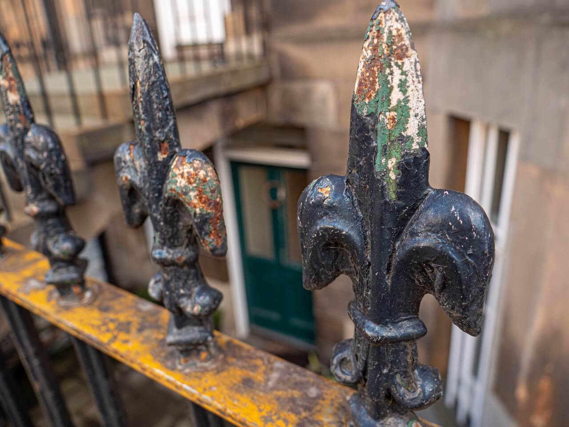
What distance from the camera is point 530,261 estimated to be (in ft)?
7.31

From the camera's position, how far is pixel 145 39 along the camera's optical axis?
0.81m

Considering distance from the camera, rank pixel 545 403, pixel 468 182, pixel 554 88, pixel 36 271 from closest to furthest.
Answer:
pixel 36 271
pixel 554 88
pixel 545 403
pixel 468 182

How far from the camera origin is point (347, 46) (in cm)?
338

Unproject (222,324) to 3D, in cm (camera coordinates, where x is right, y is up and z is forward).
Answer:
(-95, -167, 598)

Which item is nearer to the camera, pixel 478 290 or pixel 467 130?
pixel 478 290

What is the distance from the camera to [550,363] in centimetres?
220

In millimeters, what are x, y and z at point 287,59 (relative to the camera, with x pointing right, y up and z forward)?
(28, 1487, 3812)

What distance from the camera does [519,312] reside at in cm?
240

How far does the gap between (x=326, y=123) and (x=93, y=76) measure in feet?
7.73

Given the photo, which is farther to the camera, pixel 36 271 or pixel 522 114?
pixel 522 114

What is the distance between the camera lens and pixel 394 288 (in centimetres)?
68

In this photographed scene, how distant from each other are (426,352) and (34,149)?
3.45 metres

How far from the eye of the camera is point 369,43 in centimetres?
58

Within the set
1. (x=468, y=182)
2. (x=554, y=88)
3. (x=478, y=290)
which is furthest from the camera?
(x=468, y=182)

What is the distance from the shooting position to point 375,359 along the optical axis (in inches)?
29.5

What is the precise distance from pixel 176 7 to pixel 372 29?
164 inches

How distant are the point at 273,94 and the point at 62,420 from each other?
131 inches

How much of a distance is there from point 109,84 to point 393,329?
133 inches

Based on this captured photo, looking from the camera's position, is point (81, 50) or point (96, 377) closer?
point (96, 377)

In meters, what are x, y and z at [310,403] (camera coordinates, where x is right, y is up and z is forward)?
(0.06, -0.44, 0.92)

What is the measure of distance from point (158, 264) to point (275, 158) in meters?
3.92

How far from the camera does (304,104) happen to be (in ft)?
12.7
